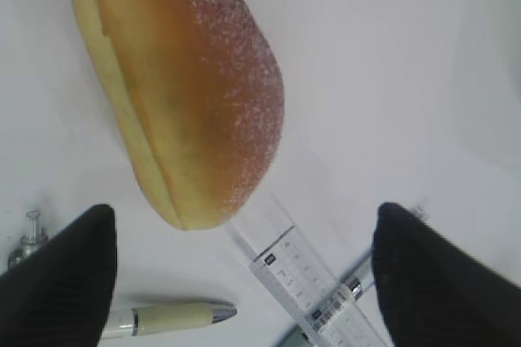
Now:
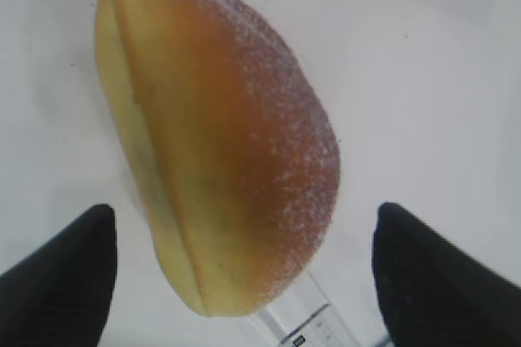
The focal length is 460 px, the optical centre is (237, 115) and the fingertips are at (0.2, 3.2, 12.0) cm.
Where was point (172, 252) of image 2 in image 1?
[145, 165]
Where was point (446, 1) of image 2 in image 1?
out of view
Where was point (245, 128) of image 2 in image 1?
[196, 52]
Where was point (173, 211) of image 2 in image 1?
[142, 126]
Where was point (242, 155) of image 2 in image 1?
[195, 74]
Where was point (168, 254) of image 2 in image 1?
[142, 168]
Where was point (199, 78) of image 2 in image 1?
[154, 11]
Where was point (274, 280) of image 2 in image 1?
[233, 188]
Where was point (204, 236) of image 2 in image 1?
[170, 147]
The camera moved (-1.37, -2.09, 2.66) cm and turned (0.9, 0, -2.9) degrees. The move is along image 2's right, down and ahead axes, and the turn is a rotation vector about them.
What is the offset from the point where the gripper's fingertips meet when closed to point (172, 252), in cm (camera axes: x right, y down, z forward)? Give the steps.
Match in image 1: (145, 165)
Lens distortion: small
Without the rotation = (145, 165) rotated by (-0.9, 0, 2.9) degrees = (142, 168)
Parallax in y = 168 - 252 = -84 px
Pixels from centre = 168 - 115 = 53 px
Depth = (focal length · move down - pixels from centre · move ahead) / parallax = (460 · (-2.09) - 53 · 2.66) / (-84) = (-961.4 - 140.98) / (-84) = -1102.38 / (-84) = 13.1 cm
Right of the camera = (x - centre x) · depth / focal length = (172 - 237) · 13.1 / 460 = -1.9 cm
Down from the camera = (y - centre y) · depth / focal length = (252 - 115) · 13.1 / 460 = 3.9 cm
Offset = (right, down, depth) - fingertips = (-1.9, 3.9, 13.1) - (0.2, 3.2, 12.0) = (-2.1, 0.7, 1.1) cm
If I closed now, would that point be between the fingertips? maybe
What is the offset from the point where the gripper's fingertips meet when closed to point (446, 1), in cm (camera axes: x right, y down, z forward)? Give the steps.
Match in image 1: out of view, so can't triangulate
Estimated depth ≈ 19.9 cm
Right of the camera = (x - centre x) · depth / focal length = (446 - 237) · 19.9 / 460 = 9.0 cm
Down from the camera = (y - centre y) · depth / focal length = (1 - 115) · 19.9 / 460 = -4.9 cm
Offset = (right, down, depth) - fingertips = (9.0, -4.9, 19.9) - (0.2, 3.2, 12.0) = (8.8, -8.1, 7.9) cm
If I closed now, would that point be between the fingertips? no
